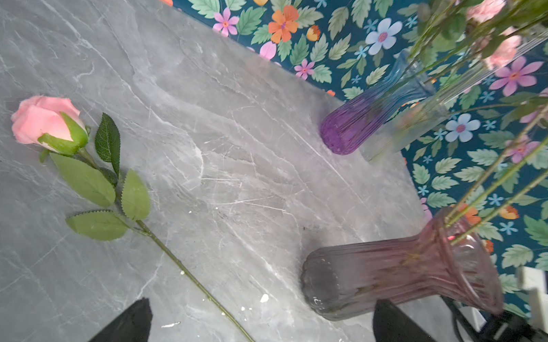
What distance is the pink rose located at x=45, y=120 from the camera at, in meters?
About 0.221 m
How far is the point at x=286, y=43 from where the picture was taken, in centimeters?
About 60.9 cm
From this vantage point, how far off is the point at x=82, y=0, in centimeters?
About 35.9 cm
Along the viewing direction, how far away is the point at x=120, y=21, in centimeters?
About 38.3 cm
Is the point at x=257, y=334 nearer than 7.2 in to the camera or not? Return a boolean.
False
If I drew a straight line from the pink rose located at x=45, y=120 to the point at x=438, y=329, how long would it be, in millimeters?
About 766 mm
